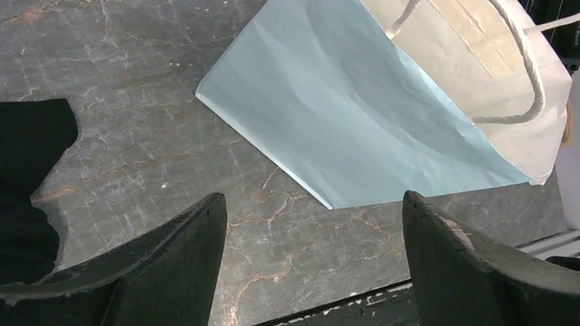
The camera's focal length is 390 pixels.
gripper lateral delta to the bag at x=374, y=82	3.9 cm to the right.
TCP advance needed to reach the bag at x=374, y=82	11.6 cm.
